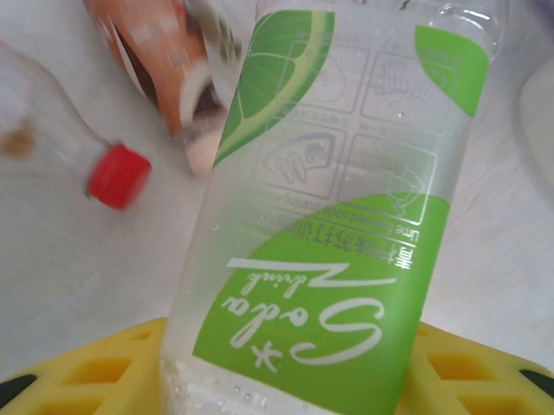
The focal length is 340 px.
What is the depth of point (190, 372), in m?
0.063
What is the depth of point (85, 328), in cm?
17.0
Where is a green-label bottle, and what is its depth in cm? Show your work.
Location: (338, 216)
Endpoints: (213, 173), (442, 237)
Apparent size = sqrt((442 - 213)**2 + (237 - 173)**2) = 238 px
Actual size ~ 4.7 cm
Depth = focal length * actual size / apparent size = 340 * 4.7 / 238 = 6.7 cm
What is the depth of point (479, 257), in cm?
26.9
